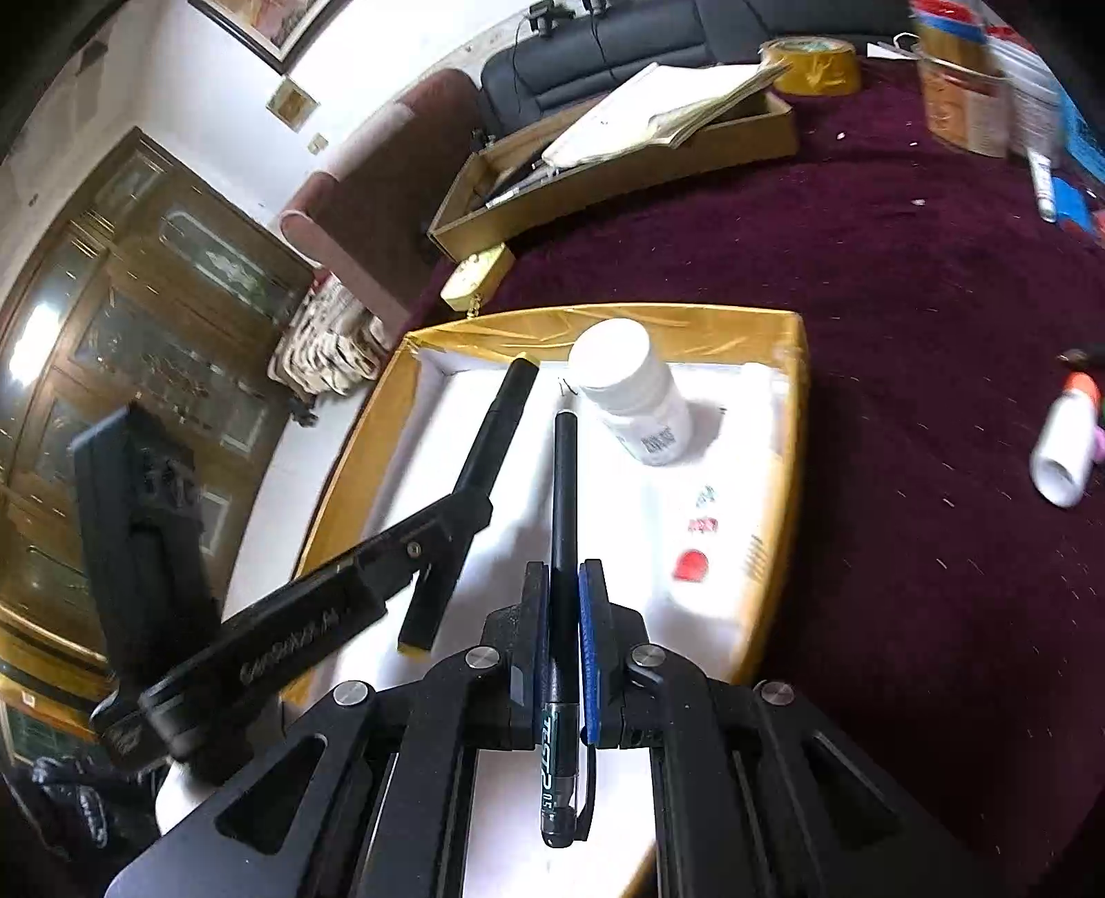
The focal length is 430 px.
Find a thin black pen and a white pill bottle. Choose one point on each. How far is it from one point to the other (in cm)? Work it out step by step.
Thin black pen: pixel (565, 498), depth ≈ 13.8 cm
White pill bottle: pixel (632, 397), depth ≈ 13.9 cm
Gap across the image ≈ 4.0 cm
Depth gap = 13.9 − 13.8 = 0.1 cm
Distance = √(gap across the image² + depth gap²) = √(4.0² + 0.1²) = 4.0 cm
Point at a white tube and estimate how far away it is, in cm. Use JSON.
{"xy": [698, 532], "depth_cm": 13.1}
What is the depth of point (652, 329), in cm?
17.2
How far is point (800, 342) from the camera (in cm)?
12.7
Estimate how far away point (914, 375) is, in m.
0.13
